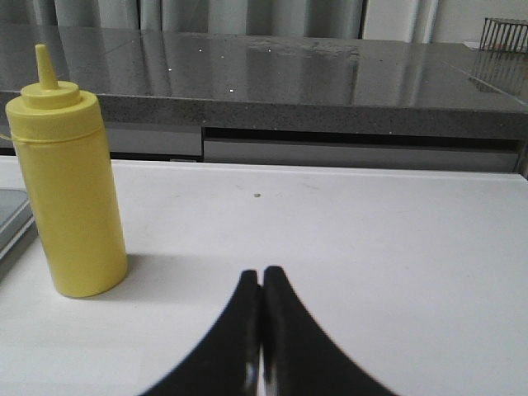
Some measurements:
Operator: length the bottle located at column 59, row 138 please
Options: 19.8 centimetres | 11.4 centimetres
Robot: 19.8 centimetres
